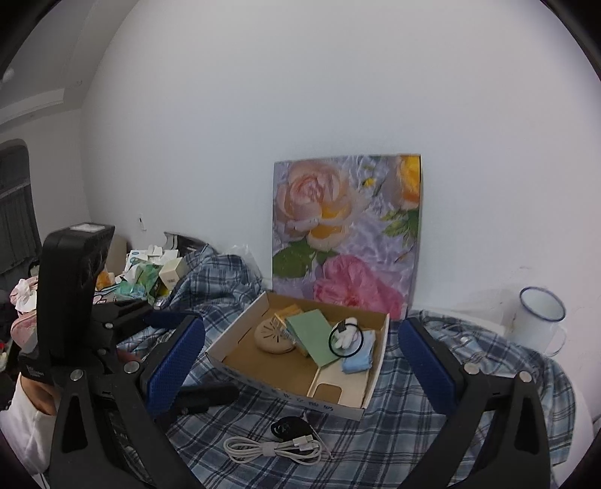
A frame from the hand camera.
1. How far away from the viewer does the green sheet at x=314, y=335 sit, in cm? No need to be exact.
33 cm.
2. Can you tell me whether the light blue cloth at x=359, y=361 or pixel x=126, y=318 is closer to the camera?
Pixel x=126, y=318.
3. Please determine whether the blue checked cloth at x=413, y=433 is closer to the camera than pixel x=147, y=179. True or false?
True.
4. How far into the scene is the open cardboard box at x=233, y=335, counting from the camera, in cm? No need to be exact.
35 cm.
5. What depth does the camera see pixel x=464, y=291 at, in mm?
363 mm.
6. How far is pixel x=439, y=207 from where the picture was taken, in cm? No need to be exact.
34 cm.
